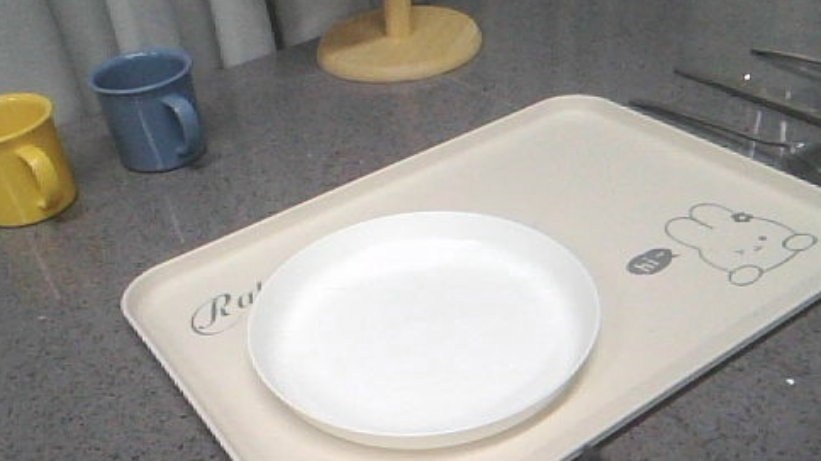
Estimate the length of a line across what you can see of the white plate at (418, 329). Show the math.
Actual size ≈ 17.9 cm
Opposite edges: (248, 330), (596, 330)
Size in pixels = 596 - 248 = 348 px
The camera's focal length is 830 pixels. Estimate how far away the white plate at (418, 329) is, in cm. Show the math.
Distance from the camera = focal length × actual size / size in pixels = 830 × 17.9 / 348 = 42.7 cm
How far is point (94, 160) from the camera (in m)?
0.66
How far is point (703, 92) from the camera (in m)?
0.64
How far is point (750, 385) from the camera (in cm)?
40.1
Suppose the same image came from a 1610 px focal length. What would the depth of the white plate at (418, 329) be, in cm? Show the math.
Distance from the camera = focal length × actual size / size in pixels = 1610 × 17.9 / 348 = 82.8 cm
